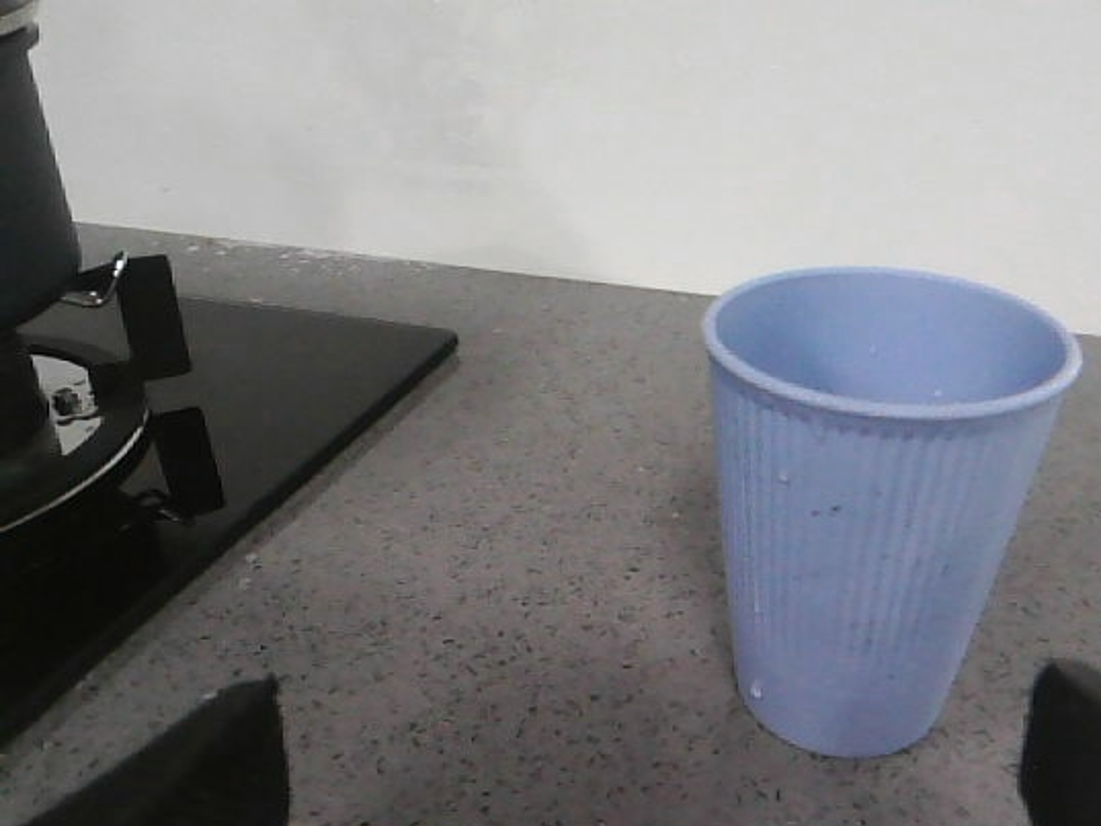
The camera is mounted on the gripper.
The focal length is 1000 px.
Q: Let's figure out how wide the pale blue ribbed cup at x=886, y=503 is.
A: Approximately 6.7 cm.
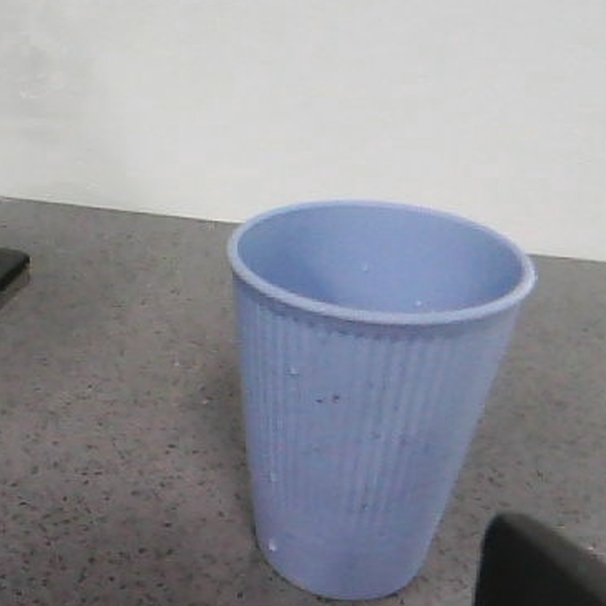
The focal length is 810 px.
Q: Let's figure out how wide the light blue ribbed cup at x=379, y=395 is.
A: Approximately 6.7 cm.
